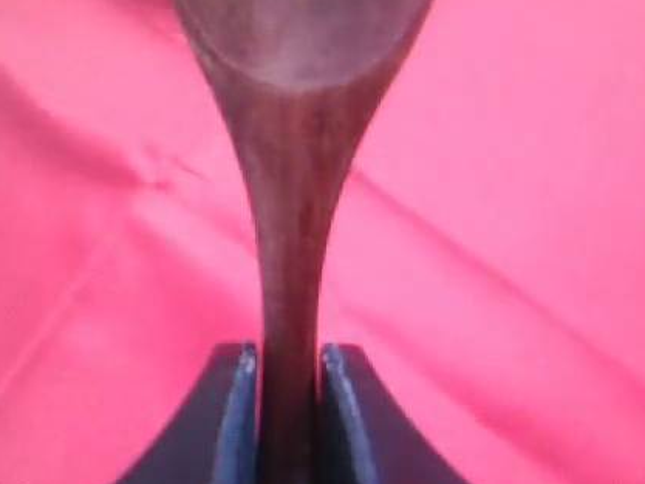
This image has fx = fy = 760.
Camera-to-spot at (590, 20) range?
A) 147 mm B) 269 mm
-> B)
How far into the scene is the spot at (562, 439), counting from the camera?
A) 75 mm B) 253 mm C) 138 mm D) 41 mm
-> B)
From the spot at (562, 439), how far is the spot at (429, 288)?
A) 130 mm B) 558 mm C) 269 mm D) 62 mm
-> D)
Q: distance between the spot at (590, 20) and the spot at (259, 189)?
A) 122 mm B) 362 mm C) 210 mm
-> C)
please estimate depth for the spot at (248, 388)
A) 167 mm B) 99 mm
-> B)
